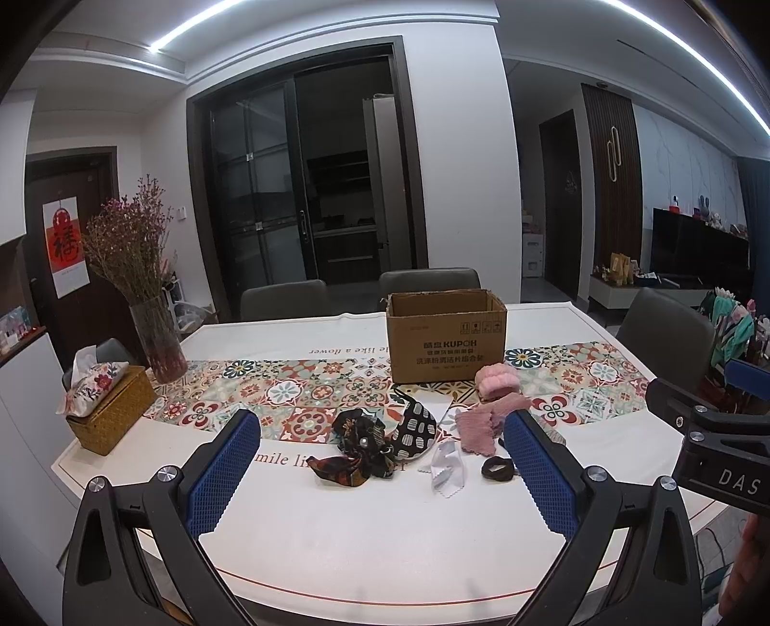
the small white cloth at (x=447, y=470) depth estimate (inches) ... 15
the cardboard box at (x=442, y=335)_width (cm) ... 23
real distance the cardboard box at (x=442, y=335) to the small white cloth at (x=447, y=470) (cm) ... 25
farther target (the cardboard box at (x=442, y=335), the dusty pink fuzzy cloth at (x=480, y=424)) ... cardboard box
